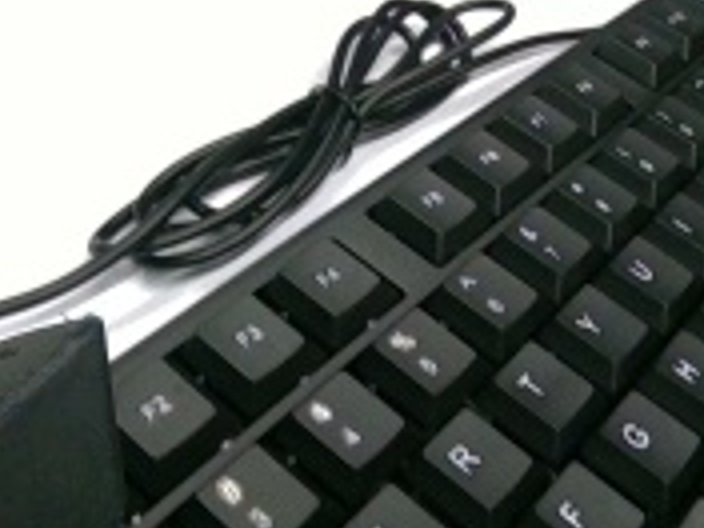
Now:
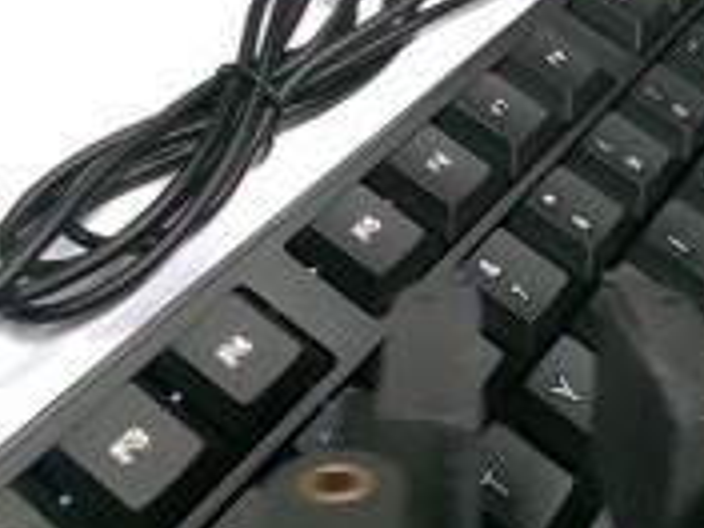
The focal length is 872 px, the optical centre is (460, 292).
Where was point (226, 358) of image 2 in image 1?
[321, 281]
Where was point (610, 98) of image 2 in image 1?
[629, 119]
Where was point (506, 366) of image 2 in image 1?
[539, 304]
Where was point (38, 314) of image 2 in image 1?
[165, 262]
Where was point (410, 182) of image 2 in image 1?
[466, 170]
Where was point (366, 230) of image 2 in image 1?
[431, 200]
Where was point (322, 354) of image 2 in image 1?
[393, 289]
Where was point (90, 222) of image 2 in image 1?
[206, 199]
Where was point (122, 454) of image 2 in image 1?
[243, 341]
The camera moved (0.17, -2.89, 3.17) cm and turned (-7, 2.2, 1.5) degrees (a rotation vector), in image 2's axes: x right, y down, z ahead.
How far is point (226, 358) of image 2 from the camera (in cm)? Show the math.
Match in image 1: (321, 281)
Lens distortion: small
With the camera's turn undone = (321, 281) rotated by (7, -2.2, -1.5) degrees = (283, 177)
Disparity in y = 177 − 358 = -181 px
Pixels from centre = 177 − 292 = -115 px
Depth = (focal length × move down − pixels from centre × move ahead) / disparity = (872 × (-2.89) − (-115) × 3.17) / (-181) = (-2520.08 − (-364.55)) / (-181) = -2155.53 / (-181) = 11.9 cm
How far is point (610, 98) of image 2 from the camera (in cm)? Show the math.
Match in image 1: (629, 119)
Lens distortion: small
With the camera's turn undone = (629, 119) rotated by (7, -2.2, -1.5) degrees = (593, 2)
Disparity in y = 2 − 98 = -96 px
Pixels from centre = 2 − 292 = -290 px
Depth = (focal length × move down − pixels from centre × move ahead) / disparity = (872 × (-2.89) − (-290) × 3.17) / (-96) = (-2520.08 − (-919.3)) / (-96) = -1600.78 / (-96) = 16.7 cm
